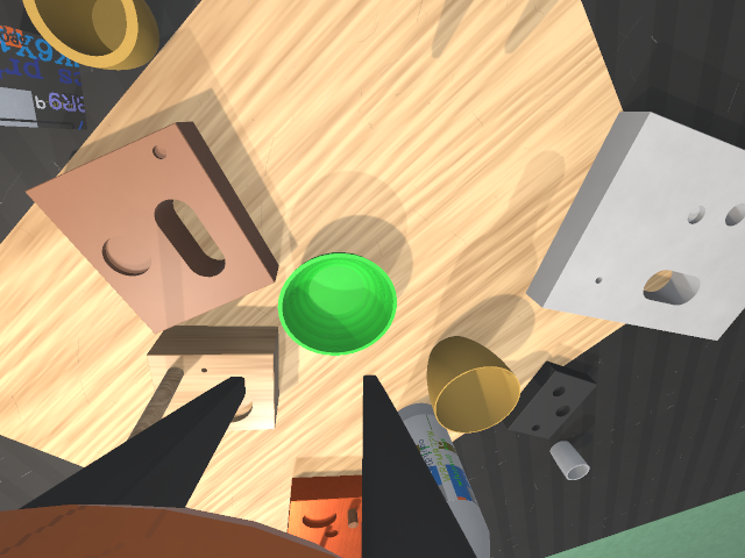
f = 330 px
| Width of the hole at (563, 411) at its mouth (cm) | 1.7 cm |
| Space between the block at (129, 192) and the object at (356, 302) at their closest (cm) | 0.6 cm |
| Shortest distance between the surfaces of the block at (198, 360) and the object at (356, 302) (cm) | 1.7 cm |
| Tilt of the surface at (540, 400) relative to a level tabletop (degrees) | 1° |
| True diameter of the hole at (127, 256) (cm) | 2.8 cm |
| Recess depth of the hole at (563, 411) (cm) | 0.7 cm |
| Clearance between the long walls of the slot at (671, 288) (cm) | 3.0 cm |
